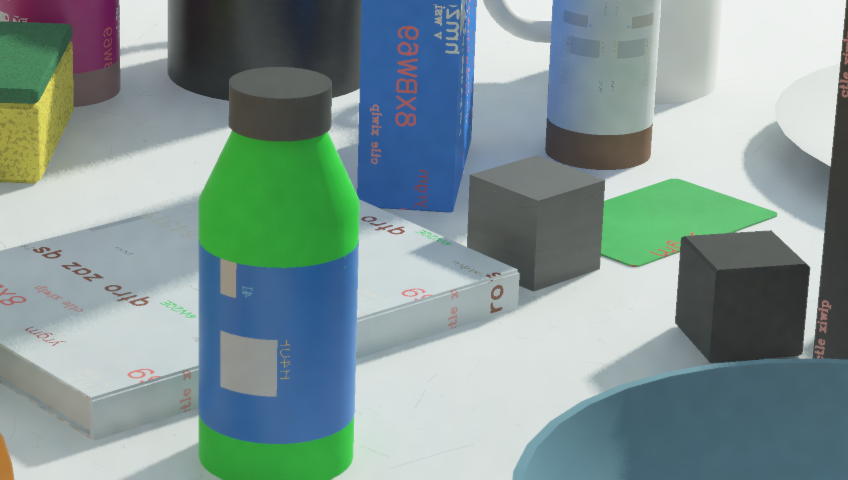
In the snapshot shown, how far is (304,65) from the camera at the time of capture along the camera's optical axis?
1110 mm

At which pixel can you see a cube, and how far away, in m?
(742, 296), 0.861 m

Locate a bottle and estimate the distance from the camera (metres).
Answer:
[277, 287], 0.748 metres

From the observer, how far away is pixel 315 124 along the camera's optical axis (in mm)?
744

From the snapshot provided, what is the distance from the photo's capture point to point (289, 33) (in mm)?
1103

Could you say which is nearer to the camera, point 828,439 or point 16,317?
point 828,439

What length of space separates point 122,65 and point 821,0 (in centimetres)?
36.4

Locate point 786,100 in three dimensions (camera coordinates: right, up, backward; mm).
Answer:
(153, 59, -1090)

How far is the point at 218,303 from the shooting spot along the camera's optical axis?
757mm

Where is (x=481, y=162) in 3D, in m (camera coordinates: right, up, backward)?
(0.023, 0.032, -1.051)

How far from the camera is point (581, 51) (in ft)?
3.38

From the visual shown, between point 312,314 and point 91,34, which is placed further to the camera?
point 91,34

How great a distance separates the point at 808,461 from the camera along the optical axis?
749mm

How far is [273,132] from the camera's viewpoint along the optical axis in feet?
2.43

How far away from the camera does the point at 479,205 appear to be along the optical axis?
3.063ft

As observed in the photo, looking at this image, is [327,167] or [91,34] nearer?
[327,167]

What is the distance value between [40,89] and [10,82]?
0.01 meters

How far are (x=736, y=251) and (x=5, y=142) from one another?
0.30 metres

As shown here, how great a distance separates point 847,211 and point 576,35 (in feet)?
0.89
